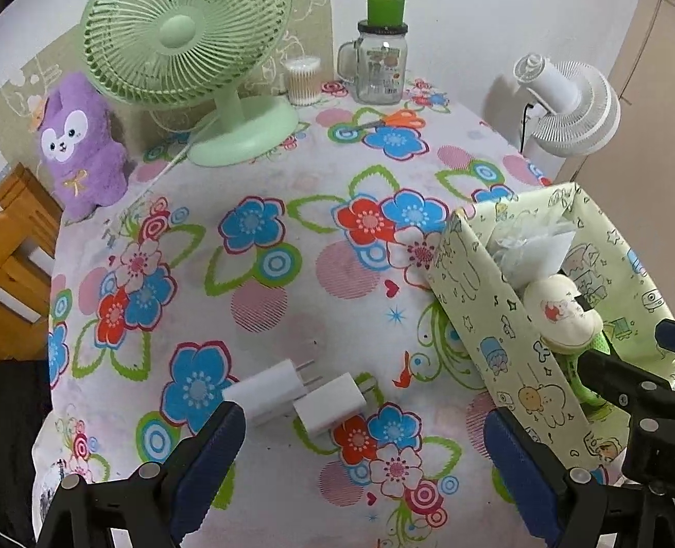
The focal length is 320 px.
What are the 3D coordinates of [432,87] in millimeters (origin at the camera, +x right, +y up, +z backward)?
(168, 361, -505)

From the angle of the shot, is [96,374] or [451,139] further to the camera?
[451,139]

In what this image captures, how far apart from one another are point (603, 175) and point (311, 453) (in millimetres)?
1415

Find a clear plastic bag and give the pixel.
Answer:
(529,252)

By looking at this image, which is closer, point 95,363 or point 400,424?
point 400,424

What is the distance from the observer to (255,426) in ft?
0.747

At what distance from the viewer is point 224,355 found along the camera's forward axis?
0.857ft

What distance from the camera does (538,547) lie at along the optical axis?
0.486 ft

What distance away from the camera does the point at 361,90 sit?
0.441 meters

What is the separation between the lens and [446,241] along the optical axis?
0.729 ft

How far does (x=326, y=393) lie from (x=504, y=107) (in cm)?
95.5

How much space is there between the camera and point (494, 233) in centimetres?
23.1

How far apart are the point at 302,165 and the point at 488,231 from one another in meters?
0.248

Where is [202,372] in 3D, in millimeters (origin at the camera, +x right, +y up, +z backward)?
(-122, -84, -254)

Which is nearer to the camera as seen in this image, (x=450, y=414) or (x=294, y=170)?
(x=450, y=414)

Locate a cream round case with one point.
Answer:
(560, 311)

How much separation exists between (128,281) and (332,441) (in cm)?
28.7

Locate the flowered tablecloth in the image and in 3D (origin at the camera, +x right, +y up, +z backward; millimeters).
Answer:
(277, 278), at (-57, -3, -299)

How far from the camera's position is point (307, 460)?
212 millimetres

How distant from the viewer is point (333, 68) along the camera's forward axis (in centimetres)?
51.2
